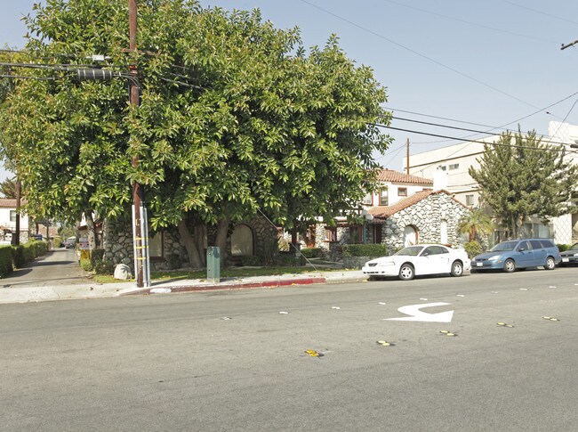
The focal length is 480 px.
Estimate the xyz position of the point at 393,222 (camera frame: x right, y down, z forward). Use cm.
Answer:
(662, 39, 3053)

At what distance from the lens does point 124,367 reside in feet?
19.7

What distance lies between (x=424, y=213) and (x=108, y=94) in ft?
70.5

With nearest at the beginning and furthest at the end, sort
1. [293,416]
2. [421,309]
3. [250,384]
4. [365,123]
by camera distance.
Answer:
[293,416], [250,384], [421,309], [365,123]

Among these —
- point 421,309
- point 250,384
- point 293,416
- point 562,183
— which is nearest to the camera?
point 293,416

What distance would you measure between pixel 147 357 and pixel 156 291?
9317 millimetres

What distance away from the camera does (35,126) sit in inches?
628

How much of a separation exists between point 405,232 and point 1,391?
2783cm

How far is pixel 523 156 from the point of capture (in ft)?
103

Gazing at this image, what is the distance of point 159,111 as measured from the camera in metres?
15.8

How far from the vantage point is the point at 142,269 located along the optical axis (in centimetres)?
1600

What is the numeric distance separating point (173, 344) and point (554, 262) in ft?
72.7

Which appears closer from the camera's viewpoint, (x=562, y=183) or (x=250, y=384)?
(x=250, y=384)

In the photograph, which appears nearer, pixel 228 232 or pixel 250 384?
pixel 250 384

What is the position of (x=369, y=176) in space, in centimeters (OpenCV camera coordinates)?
(357, -173, 2134)

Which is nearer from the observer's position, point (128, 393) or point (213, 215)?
point (128, 393)

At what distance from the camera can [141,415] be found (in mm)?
4395

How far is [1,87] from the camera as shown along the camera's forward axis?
93.7 feet

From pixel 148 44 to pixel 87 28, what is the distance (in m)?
2.57

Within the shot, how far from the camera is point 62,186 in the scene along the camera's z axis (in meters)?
16.6

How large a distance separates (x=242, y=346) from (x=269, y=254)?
19.3 meters

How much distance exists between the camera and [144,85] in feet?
53.2

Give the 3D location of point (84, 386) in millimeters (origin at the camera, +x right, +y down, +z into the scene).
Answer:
(-2250, 1864, 5285)
